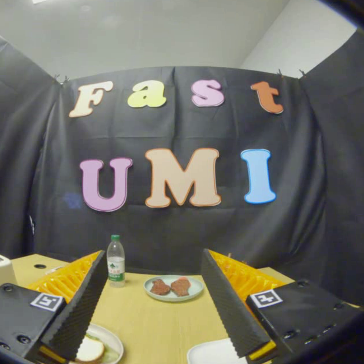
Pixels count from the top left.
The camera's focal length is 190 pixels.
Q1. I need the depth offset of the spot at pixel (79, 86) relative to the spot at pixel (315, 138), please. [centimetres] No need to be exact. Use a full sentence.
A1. Relative to the camera, the spot at pixel (79, 86) is deeper than the spot at pixel (315, 138) by 19 centimetres.

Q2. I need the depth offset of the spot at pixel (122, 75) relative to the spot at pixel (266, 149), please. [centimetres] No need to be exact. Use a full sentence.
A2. Relative to the camera, the spot at pixel (122, 75) is deeper than the spot at pixel (266, 149) by 16 centimetres.

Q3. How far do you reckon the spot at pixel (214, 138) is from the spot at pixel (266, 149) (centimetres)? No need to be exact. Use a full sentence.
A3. A string stretched from the spot at pixel (214, 138) to the spot at pixel (266, 149) would measure 31 centimetres.

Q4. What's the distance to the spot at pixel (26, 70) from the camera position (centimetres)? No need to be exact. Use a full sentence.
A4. The distance from the camera to the spot at pixel (26, 70) is 71 centimetres.

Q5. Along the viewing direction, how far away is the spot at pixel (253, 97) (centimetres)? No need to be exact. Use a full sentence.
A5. The camera sees the spot at pixel (253, 97) at a depth of 107 centimetres.

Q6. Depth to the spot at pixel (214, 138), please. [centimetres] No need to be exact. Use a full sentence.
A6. The depth of the spot at pixel (214, 138) is 100 centimetres.

